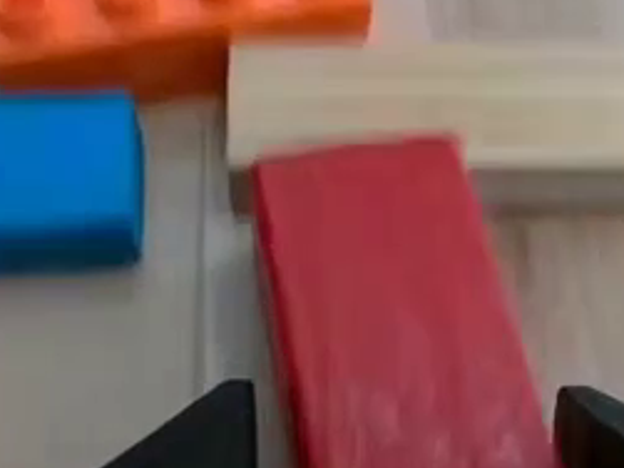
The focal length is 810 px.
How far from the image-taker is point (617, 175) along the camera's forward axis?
0.427 ft

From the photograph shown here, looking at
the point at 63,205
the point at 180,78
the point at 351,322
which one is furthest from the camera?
the point at 180,78

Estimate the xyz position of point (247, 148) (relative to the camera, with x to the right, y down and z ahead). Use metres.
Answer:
(-0.010, -0.013, 0.127)

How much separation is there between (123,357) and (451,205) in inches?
2.23

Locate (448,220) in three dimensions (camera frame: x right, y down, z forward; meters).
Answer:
(0.018, -0.002, 0.107)

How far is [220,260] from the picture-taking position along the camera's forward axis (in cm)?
13.5

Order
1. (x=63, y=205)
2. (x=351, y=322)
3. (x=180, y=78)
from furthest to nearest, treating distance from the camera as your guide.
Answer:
(x=180, y=78)
(x=63, y=205)
(x=351, y=322)

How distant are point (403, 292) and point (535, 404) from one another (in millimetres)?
21

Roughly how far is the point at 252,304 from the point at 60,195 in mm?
34

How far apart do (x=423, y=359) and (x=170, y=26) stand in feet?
0.228

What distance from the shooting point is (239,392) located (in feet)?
0.330

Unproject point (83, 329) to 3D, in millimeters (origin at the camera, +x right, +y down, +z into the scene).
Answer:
(-36, 15, 129)

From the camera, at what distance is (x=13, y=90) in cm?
13.4

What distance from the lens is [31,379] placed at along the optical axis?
125 millimetres

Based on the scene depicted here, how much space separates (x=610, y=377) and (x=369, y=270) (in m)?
0.051

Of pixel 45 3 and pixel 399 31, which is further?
pixel 399 31

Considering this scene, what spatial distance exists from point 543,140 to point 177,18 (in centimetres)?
6.2

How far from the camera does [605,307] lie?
0.435 ft

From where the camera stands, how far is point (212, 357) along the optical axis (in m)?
0.127

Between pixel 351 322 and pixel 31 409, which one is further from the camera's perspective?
pixel 31 409

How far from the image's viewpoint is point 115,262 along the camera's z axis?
13.2 cm

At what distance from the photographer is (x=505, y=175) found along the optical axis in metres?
0.130
